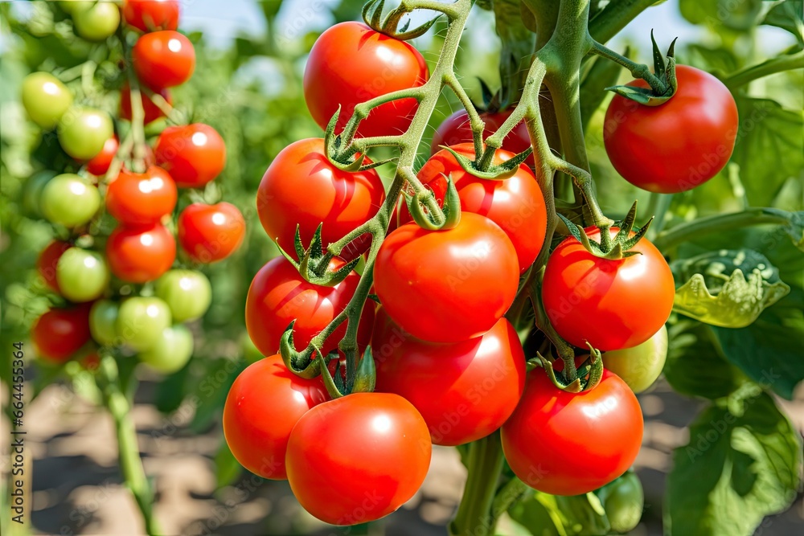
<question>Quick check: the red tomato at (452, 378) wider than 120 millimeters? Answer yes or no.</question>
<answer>No.</answer>
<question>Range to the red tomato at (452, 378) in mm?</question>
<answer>Roughly 467 millimeters.</answer>
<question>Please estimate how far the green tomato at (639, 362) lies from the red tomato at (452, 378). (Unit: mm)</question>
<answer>Roughly 142 millimeters.</answer>
